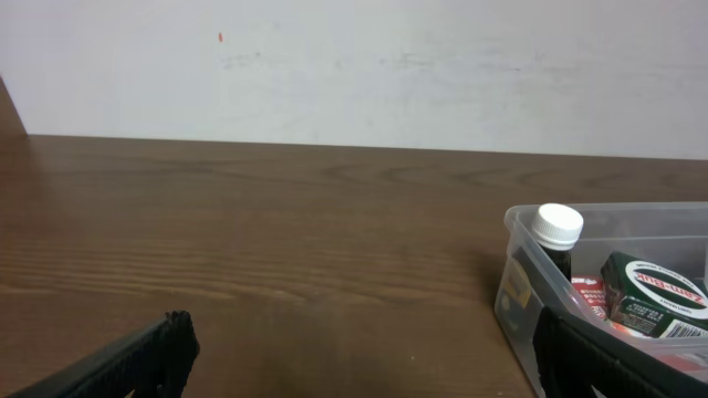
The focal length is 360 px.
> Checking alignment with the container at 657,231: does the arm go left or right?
Right
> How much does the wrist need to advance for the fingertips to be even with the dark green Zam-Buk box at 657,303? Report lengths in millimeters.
About 120 mm
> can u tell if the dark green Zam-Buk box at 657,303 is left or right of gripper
Right
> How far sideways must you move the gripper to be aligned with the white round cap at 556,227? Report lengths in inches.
Right by 5.3 in
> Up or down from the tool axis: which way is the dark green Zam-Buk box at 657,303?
Down
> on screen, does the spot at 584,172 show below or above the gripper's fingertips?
Above
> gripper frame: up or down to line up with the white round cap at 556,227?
Down
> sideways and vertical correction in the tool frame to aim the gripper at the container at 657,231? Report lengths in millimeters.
Right by 262 mm, down by 89 mm
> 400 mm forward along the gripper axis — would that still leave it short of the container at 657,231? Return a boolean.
False
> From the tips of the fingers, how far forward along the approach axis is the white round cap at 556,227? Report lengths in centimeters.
About 13.7 cm
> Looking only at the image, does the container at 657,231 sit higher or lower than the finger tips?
Higher
